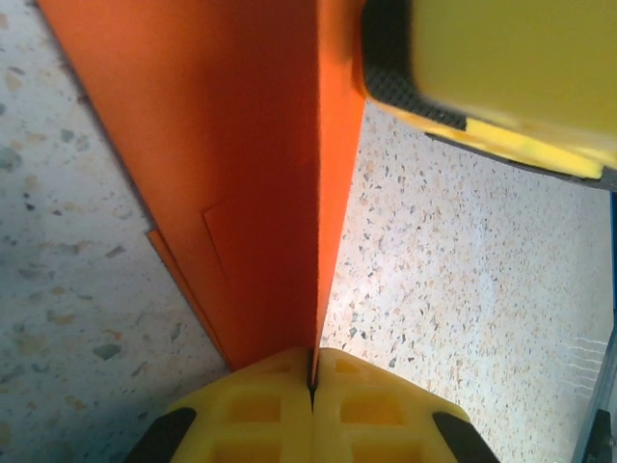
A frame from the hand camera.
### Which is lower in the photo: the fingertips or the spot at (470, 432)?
The spot at (470, 432)

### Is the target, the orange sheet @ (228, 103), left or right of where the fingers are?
Left

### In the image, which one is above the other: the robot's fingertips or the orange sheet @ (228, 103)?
The orange sheet @ (228, 103)

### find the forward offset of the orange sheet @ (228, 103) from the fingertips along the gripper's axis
0.012 m

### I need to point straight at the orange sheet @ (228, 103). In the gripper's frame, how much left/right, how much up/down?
Left: 0.018 m, then up: 0.061 m

